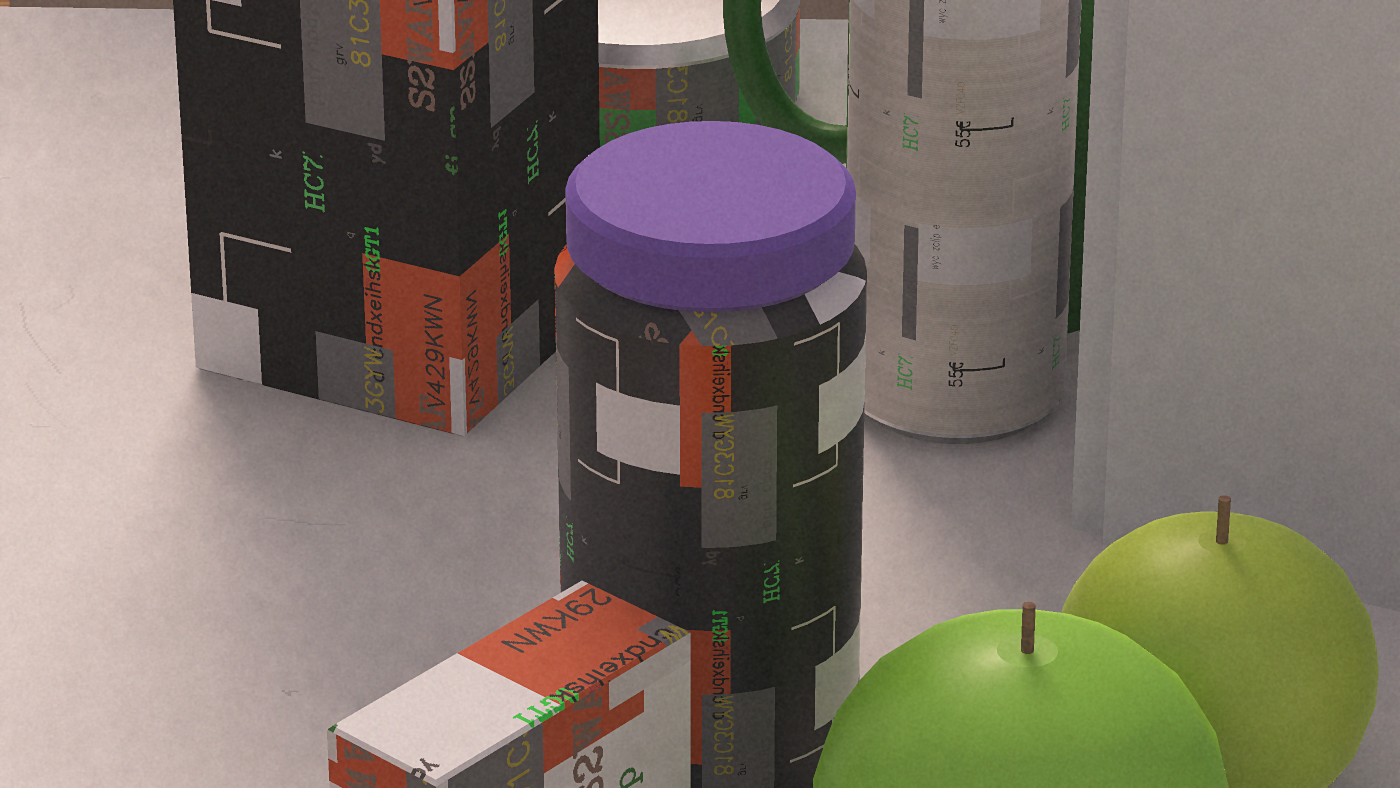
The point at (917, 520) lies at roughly 1.081 m from the camera.
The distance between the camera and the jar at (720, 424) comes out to 0.919 m.
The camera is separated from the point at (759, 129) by 0.948 m.
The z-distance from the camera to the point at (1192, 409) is 1.045 m.
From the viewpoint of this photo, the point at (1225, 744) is 0.939 m away.
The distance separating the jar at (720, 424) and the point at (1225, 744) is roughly 0.121 m.
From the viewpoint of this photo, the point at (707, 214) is 0.915 m away.
